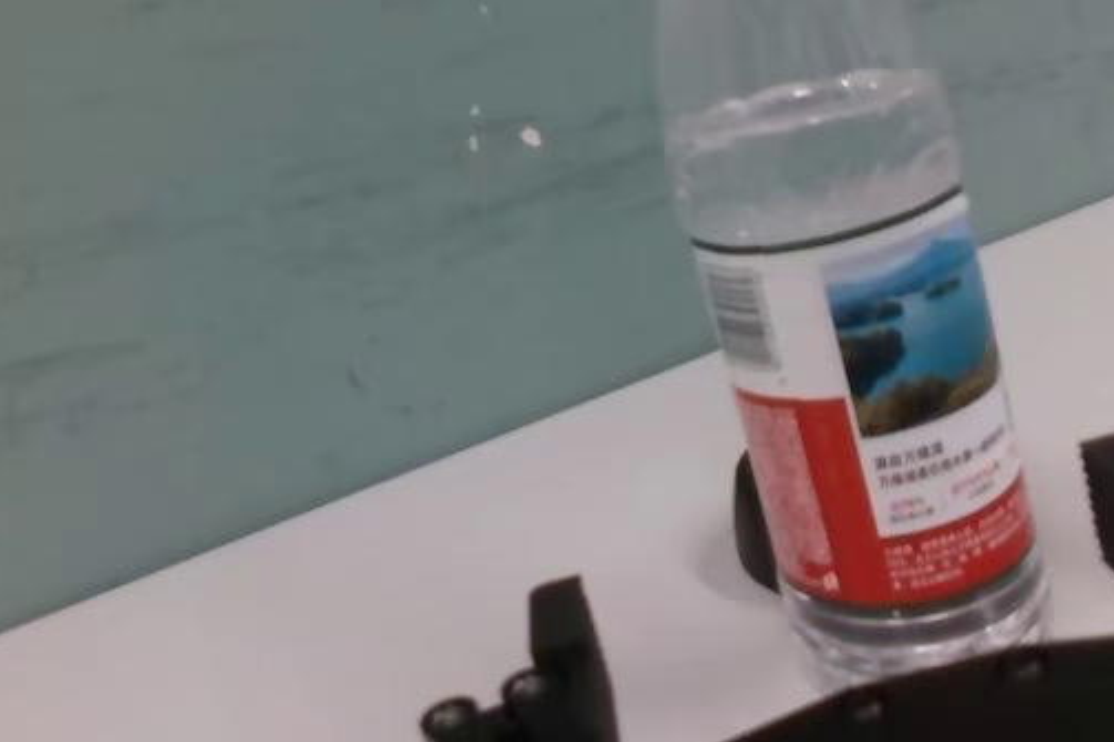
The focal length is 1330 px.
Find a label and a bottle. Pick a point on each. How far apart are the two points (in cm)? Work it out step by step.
Label: pixel (860, 348), depth: about 28.8 cm
Bottle: pixel (811, 136), depth: about 27.9 cm
Difference in the image plane: about 4.6 cm
Depth difference = 28.8 - 27.9 = 0.9 cm
Total distance = sqrt(difference in the image plane^2 + depth difference^2) = sqrt(4.6^2 + 0.9^2) = 4.7 cm
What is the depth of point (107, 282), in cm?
52.4
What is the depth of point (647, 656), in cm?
38.6
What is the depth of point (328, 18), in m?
0.539
